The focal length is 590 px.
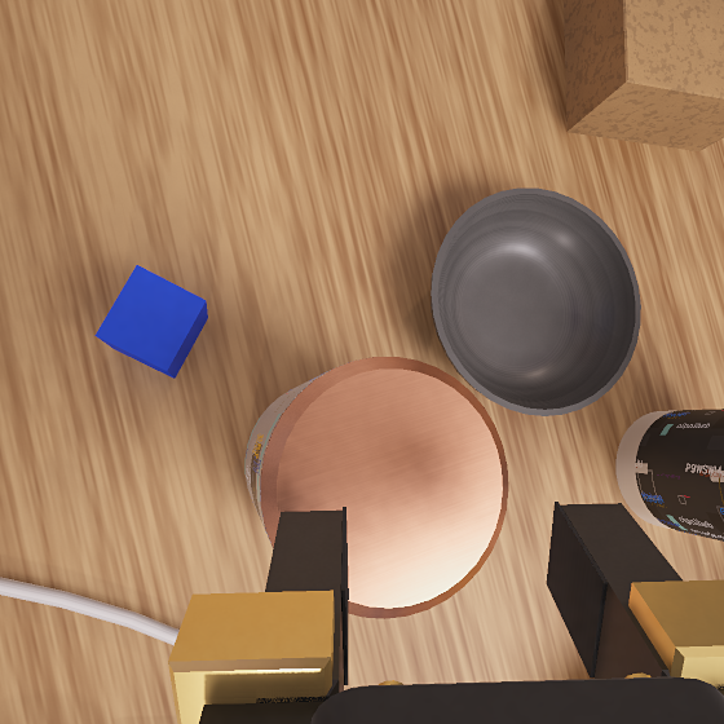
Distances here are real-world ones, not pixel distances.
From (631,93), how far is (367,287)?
6.18 inches

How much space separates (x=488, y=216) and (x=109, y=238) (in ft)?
0.570

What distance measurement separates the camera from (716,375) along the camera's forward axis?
0.327 metres

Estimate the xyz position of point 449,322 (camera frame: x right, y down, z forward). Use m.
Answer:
(0.042, -0.019, 0.282)

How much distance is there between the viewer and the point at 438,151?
0.989 ft

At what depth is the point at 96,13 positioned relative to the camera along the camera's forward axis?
0.880 ft

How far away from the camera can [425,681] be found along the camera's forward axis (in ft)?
0.891

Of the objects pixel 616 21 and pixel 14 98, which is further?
pixel 616 21

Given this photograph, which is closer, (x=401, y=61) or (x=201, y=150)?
(x=201, y=150)

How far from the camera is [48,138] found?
258 mm

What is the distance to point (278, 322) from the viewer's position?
0.273 m

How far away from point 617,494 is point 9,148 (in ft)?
1.084

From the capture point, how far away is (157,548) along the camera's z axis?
9.87 inches

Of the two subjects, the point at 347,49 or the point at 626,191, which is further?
the point at 626,191

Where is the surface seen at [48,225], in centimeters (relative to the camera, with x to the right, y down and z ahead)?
(-13.5, -5.9, 25.4)

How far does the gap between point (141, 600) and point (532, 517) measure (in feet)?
0.604

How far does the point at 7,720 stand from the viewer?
0.760ft
